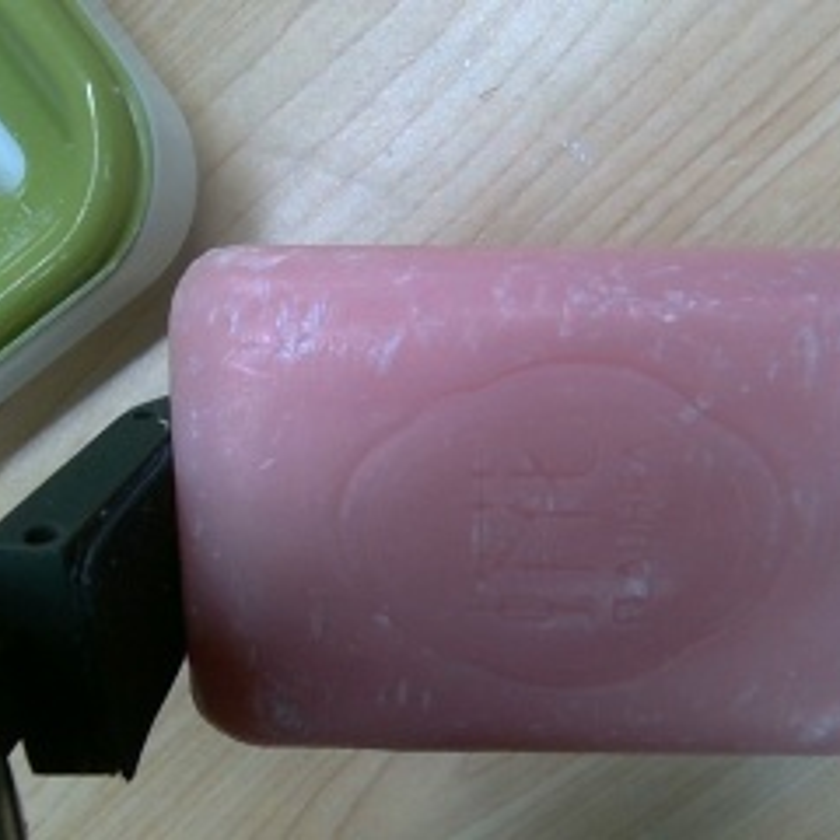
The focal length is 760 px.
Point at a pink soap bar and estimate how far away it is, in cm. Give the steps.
Position in the image: (565, 467)
Edges: (561, 746), (565, 253)
Apparent span = √((565 − 561)² + (746 − 253)²) = 493 px
Actual span ≈ 4.7 cm
Depth = focal length × actual span ÷ apparent span = 760 × 4.7 ÷ 493 = 7.2 cm
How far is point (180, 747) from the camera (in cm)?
15.5
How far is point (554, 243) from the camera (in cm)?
13.8
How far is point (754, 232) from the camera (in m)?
0.137
